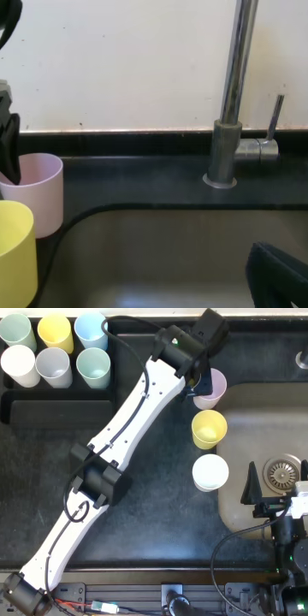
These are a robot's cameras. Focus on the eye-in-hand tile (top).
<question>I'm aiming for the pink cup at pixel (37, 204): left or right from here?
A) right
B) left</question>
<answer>B) left</answer>
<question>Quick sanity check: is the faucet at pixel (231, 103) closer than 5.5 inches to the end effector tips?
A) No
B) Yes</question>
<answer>A) No</answer>
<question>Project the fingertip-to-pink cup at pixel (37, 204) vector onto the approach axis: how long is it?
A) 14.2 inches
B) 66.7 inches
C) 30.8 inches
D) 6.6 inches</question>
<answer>D) 6.6 inches</answer>
